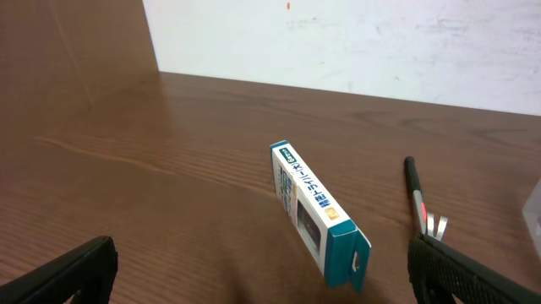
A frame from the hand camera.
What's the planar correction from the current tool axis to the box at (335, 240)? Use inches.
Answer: 1.9 in to the right; 3.1 in down
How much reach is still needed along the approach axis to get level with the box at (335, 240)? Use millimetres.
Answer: about 85 mm
